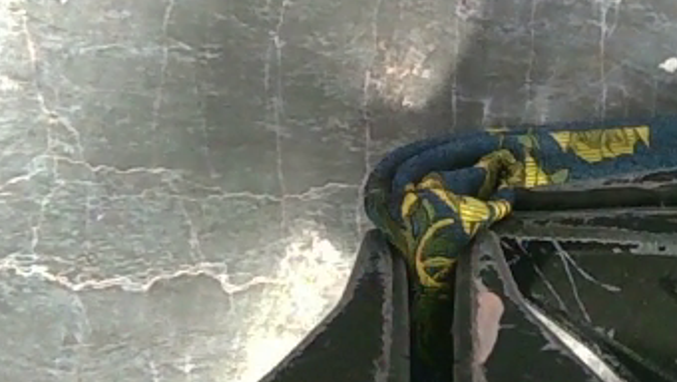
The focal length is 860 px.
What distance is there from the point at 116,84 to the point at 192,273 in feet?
0.135

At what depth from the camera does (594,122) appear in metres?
0.185

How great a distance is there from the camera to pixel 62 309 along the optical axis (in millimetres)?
177

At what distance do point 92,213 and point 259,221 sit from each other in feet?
0.105

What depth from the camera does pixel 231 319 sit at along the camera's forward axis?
0.608 ft

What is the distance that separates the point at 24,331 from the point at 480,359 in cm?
11.5

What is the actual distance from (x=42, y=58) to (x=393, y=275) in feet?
0.266

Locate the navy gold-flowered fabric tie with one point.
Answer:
(628, 142)

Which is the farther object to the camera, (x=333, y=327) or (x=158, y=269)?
(x=158, y=269)

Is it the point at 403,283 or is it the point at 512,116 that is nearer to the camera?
the point at 403,283

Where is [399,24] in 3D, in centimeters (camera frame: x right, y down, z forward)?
(1.2, -3.4, 17.2)

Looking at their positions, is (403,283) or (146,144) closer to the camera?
(403,283)

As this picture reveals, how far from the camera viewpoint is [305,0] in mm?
167

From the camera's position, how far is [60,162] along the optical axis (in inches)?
6.62

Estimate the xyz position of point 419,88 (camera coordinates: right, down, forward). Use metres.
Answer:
(0.017, -0.021, 0.177)

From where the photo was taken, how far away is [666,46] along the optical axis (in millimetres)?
185

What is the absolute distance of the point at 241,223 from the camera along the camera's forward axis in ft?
0.587

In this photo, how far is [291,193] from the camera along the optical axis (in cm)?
17.9
